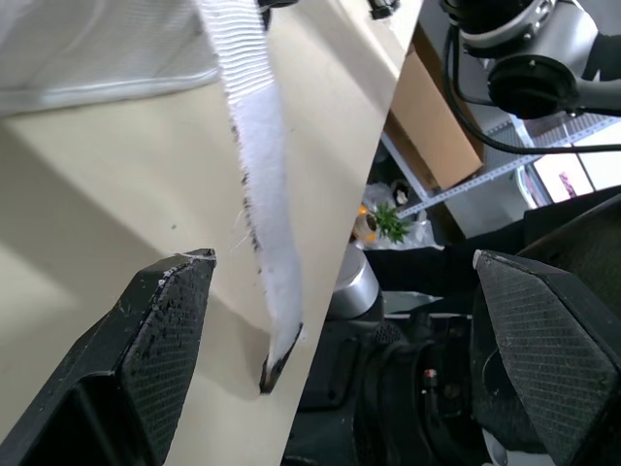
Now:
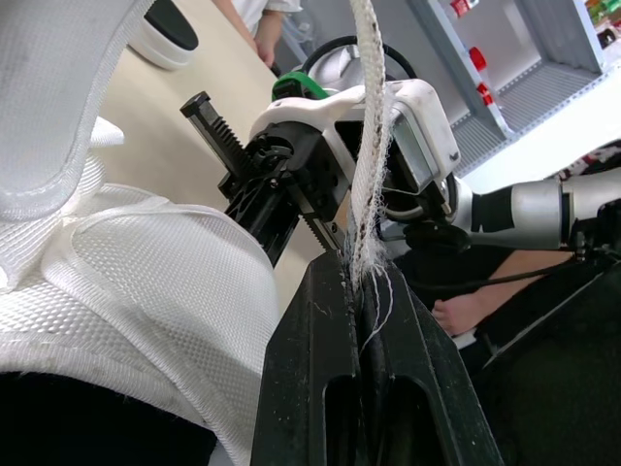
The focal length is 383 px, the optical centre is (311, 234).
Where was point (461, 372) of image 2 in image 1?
on the gripper
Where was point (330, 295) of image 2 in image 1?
on the gripper
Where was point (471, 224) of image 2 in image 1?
[583, 70]
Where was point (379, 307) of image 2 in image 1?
on the gripper
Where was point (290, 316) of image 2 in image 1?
on the gripper
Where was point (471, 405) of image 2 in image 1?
on the gripper
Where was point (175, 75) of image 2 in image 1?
out of view
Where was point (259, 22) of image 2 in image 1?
out of view
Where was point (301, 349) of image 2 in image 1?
on the gripper
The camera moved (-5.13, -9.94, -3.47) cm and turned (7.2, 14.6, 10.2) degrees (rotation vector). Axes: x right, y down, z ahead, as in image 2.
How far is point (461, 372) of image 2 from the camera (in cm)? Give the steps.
Same point in image 1: it moves with the camera, so can't triangulate
Estimated depth: about 6.1 cm
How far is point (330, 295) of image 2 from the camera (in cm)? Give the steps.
Same point in image 1: it moves with the camera, so can't triangulate
Estimated depth: about 7.0 cm
